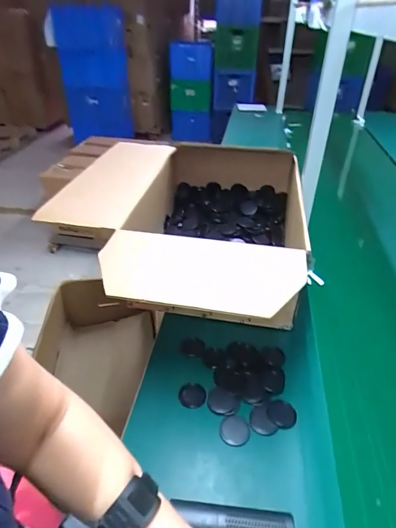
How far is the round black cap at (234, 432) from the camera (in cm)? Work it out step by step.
Edge pixels: (235, 414), (235, 446)
Physical span ~ 5.4 cm
Apparent span = 446 - 414 = 32 px
Focal length ~ 350 px
Distance = focal length * physical span / apparent span = 350 * 5.4 / 32 = 59.1 cm
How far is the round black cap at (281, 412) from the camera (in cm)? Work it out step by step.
Edge pixels: (266, 413), (296, 413)
Physical span ~ 5.3 cm
Apparent span = 296 - 266 = 30 px
Distance = focal length * physical span / apparent span = 350 * 5.3 / 30 = 61.8 cm
